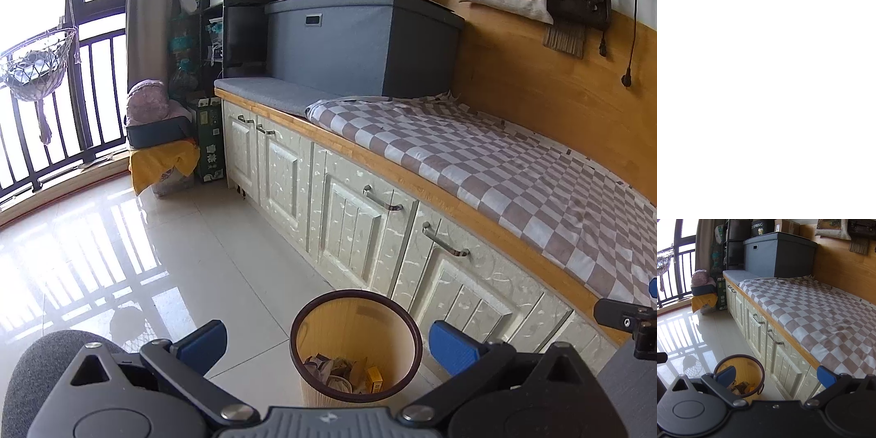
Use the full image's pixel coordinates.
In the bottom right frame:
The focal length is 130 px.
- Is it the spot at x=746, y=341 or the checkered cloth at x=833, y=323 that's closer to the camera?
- The checkered cloth at x=833, y=323
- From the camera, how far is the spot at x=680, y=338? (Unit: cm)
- 114.3cm
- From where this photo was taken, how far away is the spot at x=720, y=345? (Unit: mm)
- 1071mm
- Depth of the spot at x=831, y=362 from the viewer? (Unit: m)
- 0.253m
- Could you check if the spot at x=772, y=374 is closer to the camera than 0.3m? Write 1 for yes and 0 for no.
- 0
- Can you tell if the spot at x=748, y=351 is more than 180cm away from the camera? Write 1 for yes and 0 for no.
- 0
